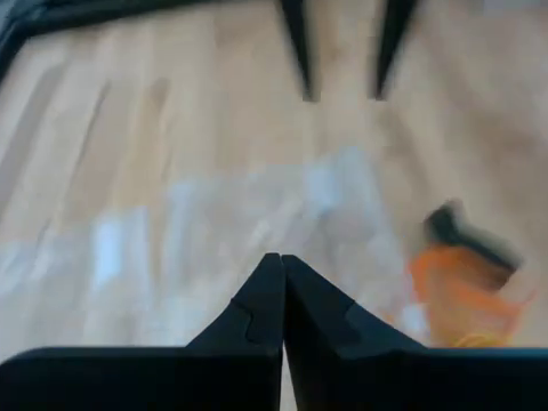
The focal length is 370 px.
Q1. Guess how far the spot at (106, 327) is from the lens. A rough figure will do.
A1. Approx. 9 in.

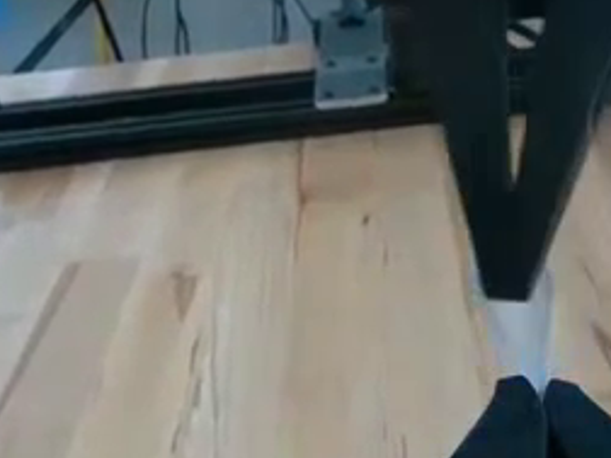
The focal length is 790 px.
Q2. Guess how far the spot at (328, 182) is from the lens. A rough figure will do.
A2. Approx. 20 in.

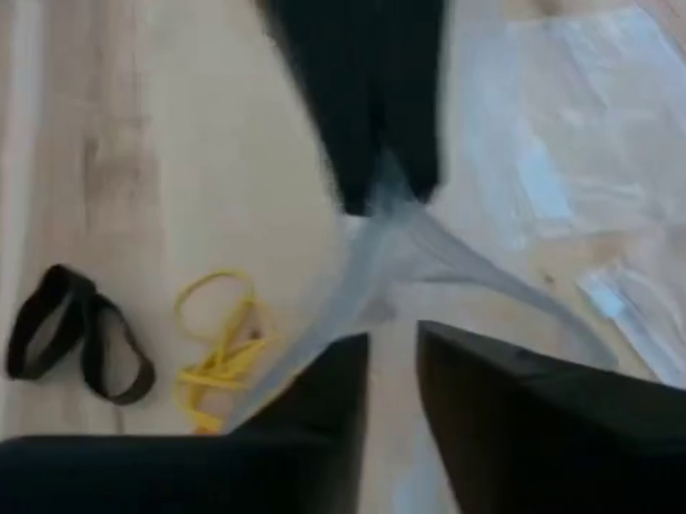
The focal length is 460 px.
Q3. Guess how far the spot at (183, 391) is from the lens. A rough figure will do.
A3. Approx. 9 in.

